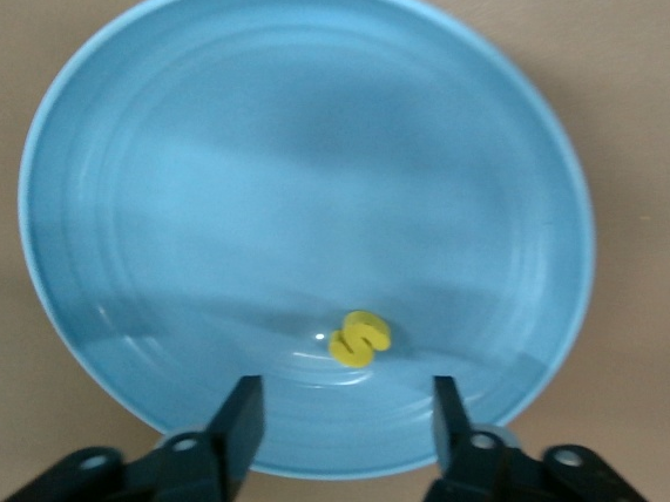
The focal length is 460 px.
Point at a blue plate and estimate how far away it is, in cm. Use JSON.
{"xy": [174, 174], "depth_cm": 16.4}
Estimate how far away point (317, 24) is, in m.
0.136
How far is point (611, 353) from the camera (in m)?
0.199
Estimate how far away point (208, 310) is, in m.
0.187
